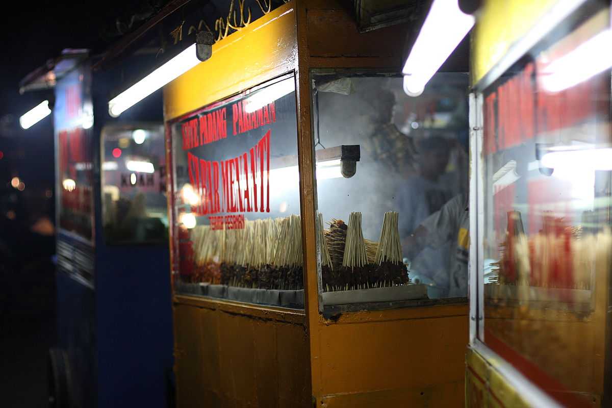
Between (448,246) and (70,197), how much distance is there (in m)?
4.46

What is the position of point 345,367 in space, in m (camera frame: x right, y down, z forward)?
(0.23, 0.94, 3.44)

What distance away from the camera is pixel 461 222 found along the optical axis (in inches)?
184

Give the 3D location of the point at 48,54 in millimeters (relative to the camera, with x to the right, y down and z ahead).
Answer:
(-2726, -1577, 6352)

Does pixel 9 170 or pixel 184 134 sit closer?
pixel 184 134

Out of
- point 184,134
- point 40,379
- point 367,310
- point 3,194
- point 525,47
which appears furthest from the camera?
point 3,194

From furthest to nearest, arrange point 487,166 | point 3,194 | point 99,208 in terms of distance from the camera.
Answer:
1. point 3,194
2. point 99,208
3. point 487,166

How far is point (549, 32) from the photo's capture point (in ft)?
6.14

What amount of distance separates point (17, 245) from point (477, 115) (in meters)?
17.1

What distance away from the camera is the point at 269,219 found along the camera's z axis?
3895 mm

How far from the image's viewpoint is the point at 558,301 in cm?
290

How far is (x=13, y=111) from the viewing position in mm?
19125

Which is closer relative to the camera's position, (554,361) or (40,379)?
(554,361)

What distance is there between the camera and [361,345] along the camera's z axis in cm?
347

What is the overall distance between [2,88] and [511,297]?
1458 cm

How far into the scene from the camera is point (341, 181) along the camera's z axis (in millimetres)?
3631

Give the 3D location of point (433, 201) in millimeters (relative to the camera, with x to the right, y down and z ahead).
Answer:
(1112, -25, 5250)

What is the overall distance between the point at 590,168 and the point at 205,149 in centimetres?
276

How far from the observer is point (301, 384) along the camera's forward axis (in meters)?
3.50

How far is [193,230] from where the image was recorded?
4773mm

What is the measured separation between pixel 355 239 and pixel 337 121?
0.73 m

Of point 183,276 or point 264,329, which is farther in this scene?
point 183,276

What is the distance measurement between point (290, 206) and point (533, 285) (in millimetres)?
1620
